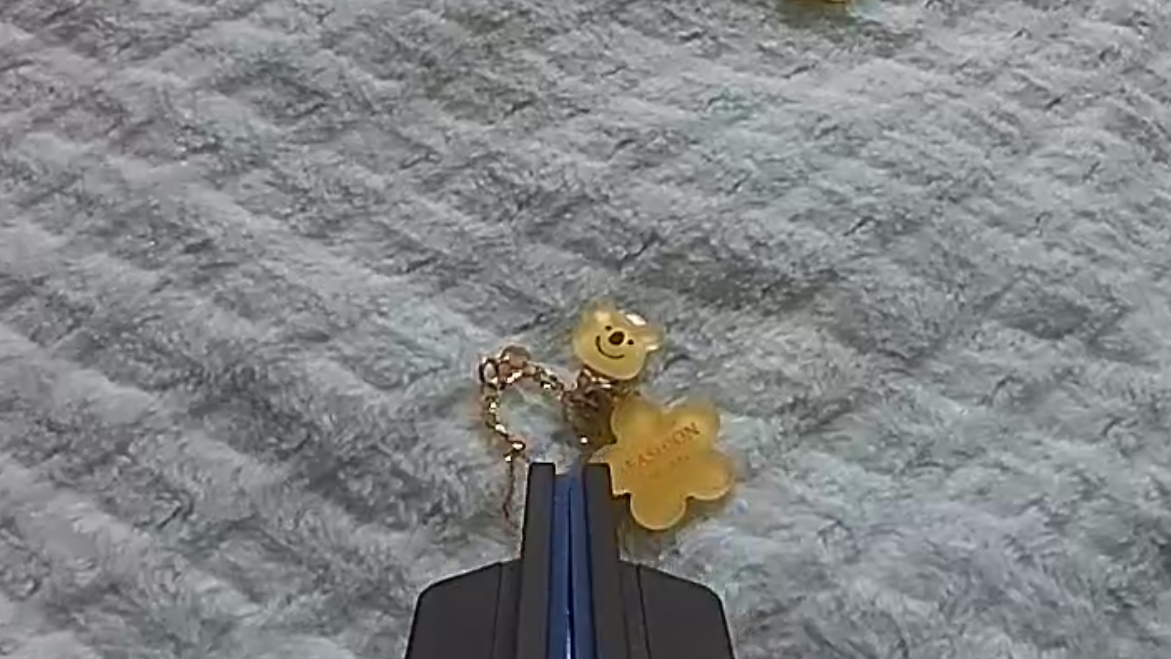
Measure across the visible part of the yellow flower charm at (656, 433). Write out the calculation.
Physical size ≈ 1.8 cm
Edge pixels: (637, 394), (691, 503)
Size in the image = √((691 − 637)² + (503 − 394)²) = 122 px
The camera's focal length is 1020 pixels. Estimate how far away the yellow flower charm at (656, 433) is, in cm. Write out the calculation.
Depth = focal length × physical size / size in the image = 1020 × 1.8 / 122 = 15.0 cm
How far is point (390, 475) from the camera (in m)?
0.142
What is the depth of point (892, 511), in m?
0.143
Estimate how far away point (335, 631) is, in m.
0.128
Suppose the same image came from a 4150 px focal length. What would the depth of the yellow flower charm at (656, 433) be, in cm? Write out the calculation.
Depth = focal length × physical size / size in the image = 4150 × 1.8 / 122 = 61.2 cm
